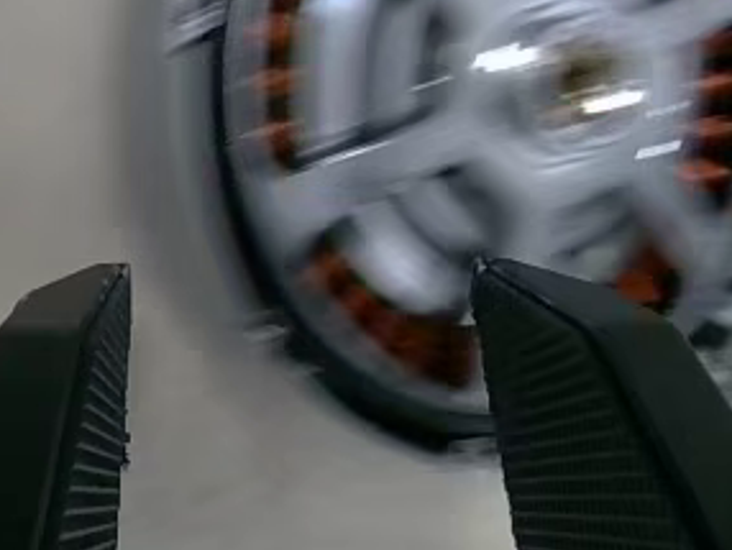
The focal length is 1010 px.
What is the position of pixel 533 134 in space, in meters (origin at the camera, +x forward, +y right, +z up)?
(0.144, 0.023, 0.020)

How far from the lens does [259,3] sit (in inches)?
5.12

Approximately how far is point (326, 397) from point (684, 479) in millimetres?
75

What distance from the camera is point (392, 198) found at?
143 millimetres

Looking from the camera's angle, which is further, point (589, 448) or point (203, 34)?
point (203, 34)

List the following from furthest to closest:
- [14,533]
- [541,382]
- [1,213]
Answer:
[1,213]
[541,382]
[14,533]

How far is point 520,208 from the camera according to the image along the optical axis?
0.480ft

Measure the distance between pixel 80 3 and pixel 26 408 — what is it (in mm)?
67

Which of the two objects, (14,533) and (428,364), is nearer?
(14,533)

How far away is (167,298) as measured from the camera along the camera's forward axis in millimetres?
130

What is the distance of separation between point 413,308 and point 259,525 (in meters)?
0.036

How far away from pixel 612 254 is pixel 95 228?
0.239ft

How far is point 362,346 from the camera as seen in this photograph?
0.141 m

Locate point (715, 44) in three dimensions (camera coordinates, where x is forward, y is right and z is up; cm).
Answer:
(15.1, 4.8, 3.3)

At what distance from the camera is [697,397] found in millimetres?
76

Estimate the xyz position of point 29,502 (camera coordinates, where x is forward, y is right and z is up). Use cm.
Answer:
(6.2, -2.1, -1.4)

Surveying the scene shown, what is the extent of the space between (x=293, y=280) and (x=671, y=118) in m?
0.058

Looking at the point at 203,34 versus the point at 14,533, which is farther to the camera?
the point at 203,34

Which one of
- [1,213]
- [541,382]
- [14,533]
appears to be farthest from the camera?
[1,213]

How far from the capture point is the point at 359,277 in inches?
5.57

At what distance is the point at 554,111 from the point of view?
145 mm

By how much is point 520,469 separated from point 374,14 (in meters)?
0.068

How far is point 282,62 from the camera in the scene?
0.436 feet
